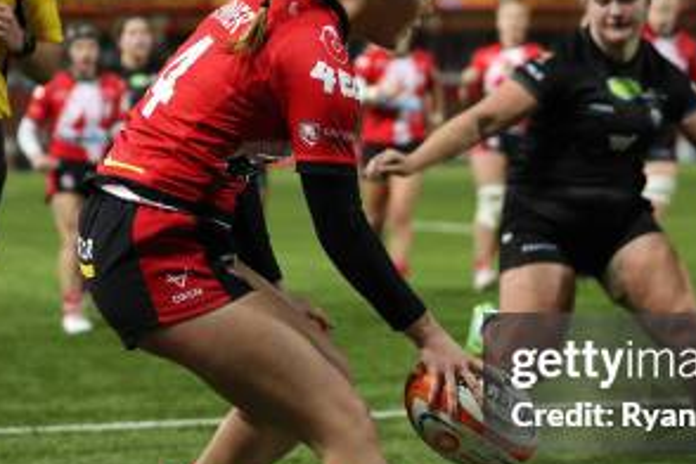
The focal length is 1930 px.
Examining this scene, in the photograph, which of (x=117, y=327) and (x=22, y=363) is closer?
(x=117, y=327)

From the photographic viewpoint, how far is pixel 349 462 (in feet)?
14.1

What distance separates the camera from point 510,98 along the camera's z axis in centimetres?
708

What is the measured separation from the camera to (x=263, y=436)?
15.7ft

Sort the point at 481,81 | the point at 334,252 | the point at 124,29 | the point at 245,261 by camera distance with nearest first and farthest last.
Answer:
1. the point at 334,252
2. the point at 245,261
3. the point at 124,29
4. the point at 481,81

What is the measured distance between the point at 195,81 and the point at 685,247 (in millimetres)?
15374

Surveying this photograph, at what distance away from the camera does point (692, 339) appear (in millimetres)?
7241

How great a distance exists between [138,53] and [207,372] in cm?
851

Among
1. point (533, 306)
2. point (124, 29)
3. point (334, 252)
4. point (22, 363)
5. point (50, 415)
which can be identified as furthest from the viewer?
point (124, 29)

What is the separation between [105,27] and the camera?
78110mm

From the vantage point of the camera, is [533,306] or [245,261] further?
[533,306]

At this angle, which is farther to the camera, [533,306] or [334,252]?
[533,306]

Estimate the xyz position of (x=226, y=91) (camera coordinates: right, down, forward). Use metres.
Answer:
(-0.27, -0.31, 4.31)

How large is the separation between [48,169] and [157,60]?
1.88m

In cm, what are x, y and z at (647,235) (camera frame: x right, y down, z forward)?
(112, 1, 722)

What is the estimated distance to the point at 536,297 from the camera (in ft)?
23.4

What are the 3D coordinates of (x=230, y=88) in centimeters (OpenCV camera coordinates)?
(-26, -32, 430)

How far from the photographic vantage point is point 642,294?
7.14m

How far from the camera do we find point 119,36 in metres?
13.0

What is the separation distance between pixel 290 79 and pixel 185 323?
627 mm

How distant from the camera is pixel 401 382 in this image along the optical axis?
9722 millimetres

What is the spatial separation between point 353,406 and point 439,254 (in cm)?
1440

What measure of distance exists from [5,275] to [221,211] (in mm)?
12382
